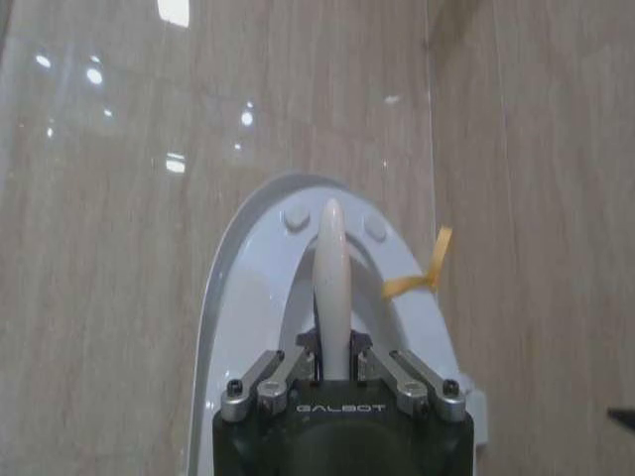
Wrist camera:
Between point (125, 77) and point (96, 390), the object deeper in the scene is point (125, 77).
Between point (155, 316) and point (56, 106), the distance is 14.8 inches.
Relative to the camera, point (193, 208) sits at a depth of 27.9 inches.
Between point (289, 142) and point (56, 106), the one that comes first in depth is point (56, 106).
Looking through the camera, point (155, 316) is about 24.8 inches away.
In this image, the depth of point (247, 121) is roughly 31.7 inches.
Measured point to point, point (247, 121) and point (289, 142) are 4.4 inches apart.
